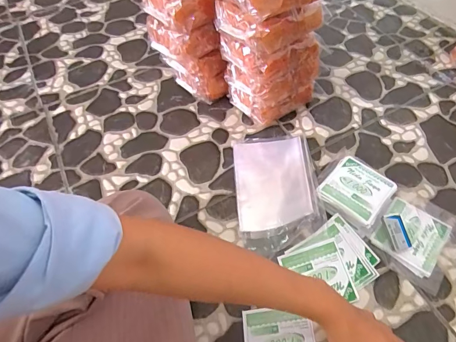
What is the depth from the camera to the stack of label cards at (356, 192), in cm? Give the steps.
Edges: (329, 172), (382, 209)
True span across the view ≈ 10.9 cm
Span in the image = √((382 - 329)² + (209 - 172)²) = 65 px
Focal length ≈ 350 px
Distance from the camera = focal length · true span / span in the image = 350 · 10.9 / 65 = 58.7 cm
